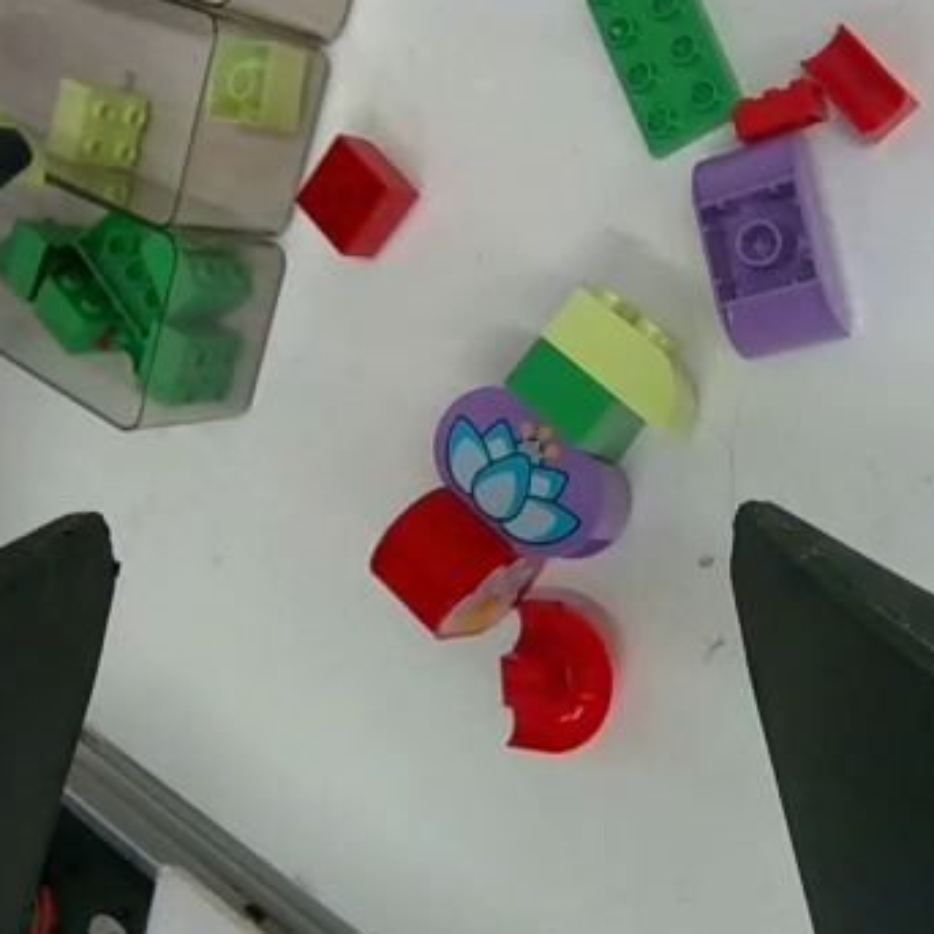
Which way, left or right, should the view swing so the shot moves off the red square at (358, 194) and onto the purple arch brick at (551, 499)?
right
Which way, right or left, should the view swing so the shot moves off the purple arch brick at (551, 499) and onto the red square?
left
